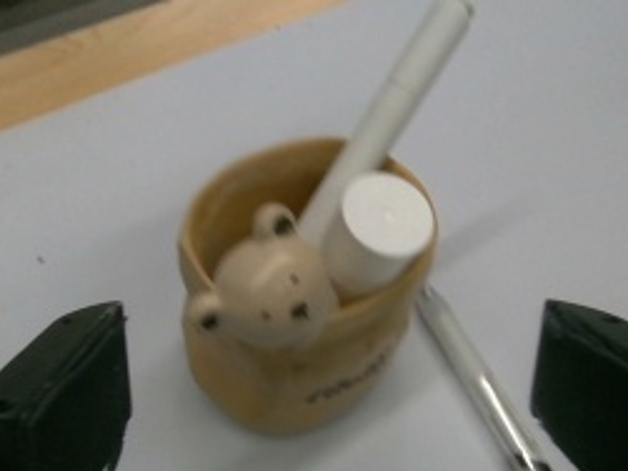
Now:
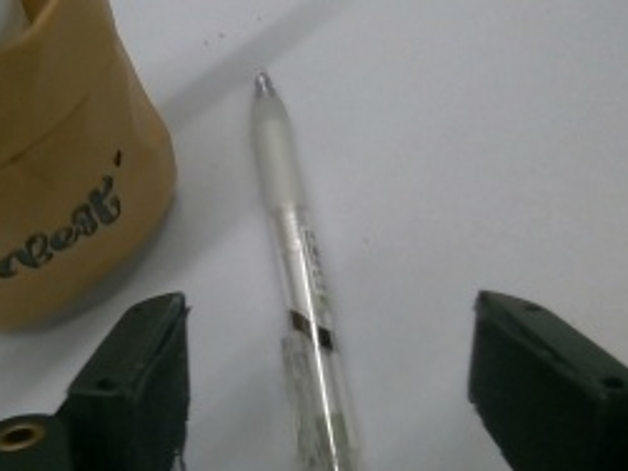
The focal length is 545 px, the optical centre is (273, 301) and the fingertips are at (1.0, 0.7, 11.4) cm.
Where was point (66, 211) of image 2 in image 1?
[364, 366]
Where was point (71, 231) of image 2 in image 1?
[357, 378]
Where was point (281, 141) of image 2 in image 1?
[456, 330]
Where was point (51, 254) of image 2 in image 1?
[339, 391]
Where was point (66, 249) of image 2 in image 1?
[348, 389]
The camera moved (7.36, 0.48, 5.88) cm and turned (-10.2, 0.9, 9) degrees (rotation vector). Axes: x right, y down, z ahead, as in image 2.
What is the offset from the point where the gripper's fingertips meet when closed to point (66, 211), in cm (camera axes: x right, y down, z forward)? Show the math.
In image 1: (364, 366)
Lens distortion: small
Without the rotation = (364, 366) rotated by (10.2, -0.9, -9) degrees = (356, 255)
Parallax in x = 356 - 66 = 290 px
Pixels from centre = 356 - 273 = 83 px
Depth = (focal length * move right - pixels from centre * move ahead) / parallax = (545 * 7.36 - 83 * 5.88) / 290 = (4011.2 - 488.04) / 290 = 3523.16 / 290 = 12.1 cm
Right of the camera = (x - centre x) * depth / focal length = (66 - 273) * 12.1 / 545 = -4.6 cm
Down from the camera = (y - centre y) * depth / focal length = (211 - 301) * 12.1 / 545 = -2.0 cm
Offset = (right, down, depth) - fingertips = (-4.6, -2.0, 12.1) - (1.0, 0.7, 11.4) = (-5.6, -2.7, 0.7) cm
Between the fingers? no
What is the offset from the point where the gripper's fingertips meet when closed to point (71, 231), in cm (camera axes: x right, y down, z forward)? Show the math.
In image 1: (357, 378)
Lens distortion: small
Without the rotation = (357, 378) rotated by (10.2, -0.9, -9) degrees = (351, 268)
Parallax in x = 351 - 71 = 280 px
Pixels from centre = 351 - 273 = 78 px
Depth = (focal length * move right - pixels from centre * move ahead) / parallax = (545 * 7.36 - 78 * 5.88) / 280 = (4011.2 - 458.64) / 280 = 3552.56 / 280 = 12.7 cm
Right of the camera = (x - centre x) * depth / focal length = (71 - 273) * 12.7 / 545 = -4.7 cm
Down from the camera = (y - centre y) * depth / focal length = (231 - 301) * 12.7 / 545 = -1.6 cm
Offset = (right, down, depth) - fingertips = (-4.7, -1.6, 12.7) - (1.0, 0.7, 11.4) = (-5.7, -2.3, 1.3) cm
Between the fingers? no
